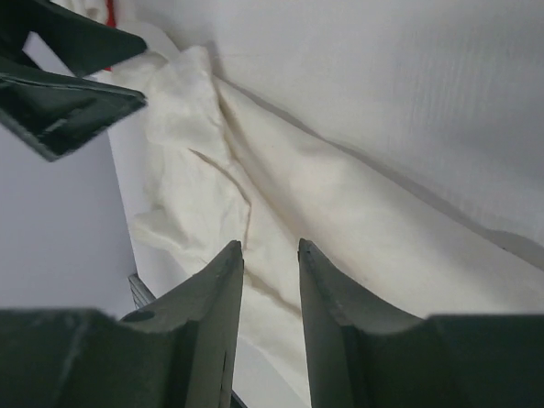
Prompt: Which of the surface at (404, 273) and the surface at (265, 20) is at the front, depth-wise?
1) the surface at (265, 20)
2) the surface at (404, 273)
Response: 2)

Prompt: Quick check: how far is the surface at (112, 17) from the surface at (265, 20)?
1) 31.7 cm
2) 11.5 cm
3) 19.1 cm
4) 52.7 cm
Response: 1)

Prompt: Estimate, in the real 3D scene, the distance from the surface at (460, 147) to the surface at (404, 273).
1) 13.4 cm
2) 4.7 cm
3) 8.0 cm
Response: 3)

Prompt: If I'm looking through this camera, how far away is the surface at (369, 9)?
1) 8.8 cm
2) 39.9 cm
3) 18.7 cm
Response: 3)

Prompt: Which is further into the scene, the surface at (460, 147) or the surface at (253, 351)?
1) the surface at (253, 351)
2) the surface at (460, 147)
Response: 1)

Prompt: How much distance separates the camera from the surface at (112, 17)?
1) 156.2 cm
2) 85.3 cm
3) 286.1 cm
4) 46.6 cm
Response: 4)

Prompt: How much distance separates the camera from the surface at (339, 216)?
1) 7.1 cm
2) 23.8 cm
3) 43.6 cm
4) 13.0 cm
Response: 2)

